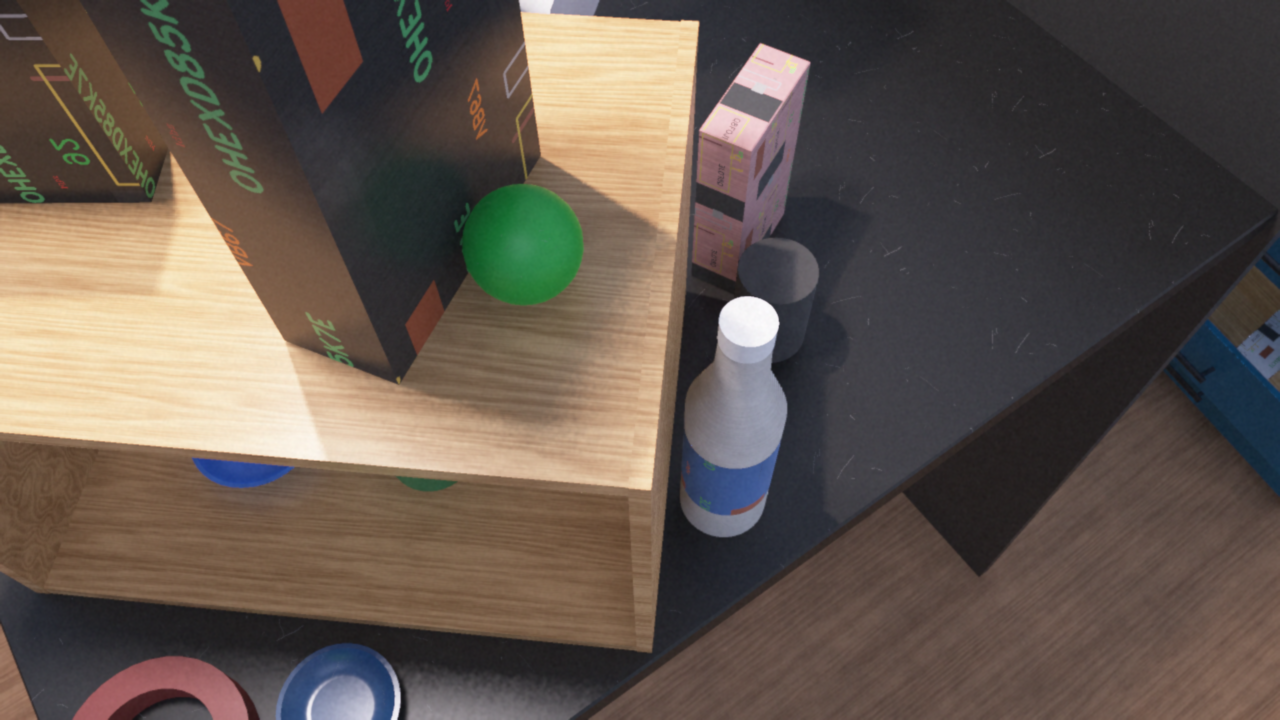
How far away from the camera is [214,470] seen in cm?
71.0

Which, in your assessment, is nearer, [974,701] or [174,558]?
[174,558]

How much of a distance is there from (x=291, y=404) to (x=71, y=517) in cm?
35.8

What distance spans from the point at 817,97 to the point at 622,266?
0.49 m

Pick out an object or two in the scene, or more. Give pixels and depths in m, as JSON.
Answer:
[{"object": "box", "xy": [746, 163], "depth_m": 0.674}, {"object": "bottle", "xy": [733, 424], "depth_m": 0.573}]

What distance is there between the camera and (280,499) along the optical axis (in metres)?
0.71

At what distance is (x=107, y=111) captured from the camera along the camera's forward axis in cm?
47.2

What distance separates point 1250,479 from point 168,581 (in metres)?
1.70

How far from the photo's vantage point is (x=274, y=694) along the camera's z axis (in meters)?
0.66

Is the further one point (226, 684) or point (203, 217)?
point (226, 684)

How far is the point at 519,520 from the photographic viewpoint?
703 mm

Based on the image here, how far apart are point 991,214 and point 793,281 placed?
9.21 inches

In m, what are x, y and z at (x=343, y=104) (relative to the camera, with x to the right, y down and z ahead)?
(-0.099, -0.086, 0.342)

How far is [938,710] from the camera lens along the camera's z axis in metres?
1.54

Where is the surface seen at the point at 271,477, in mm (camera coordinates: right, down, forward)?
(-252, 80, 699)

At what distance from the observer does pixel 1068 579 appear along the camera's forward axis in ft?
5.37

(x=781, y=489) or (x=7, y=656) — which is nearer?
(x=781, y=489)

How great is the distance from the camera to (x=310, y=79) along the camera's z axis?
12.61 inches
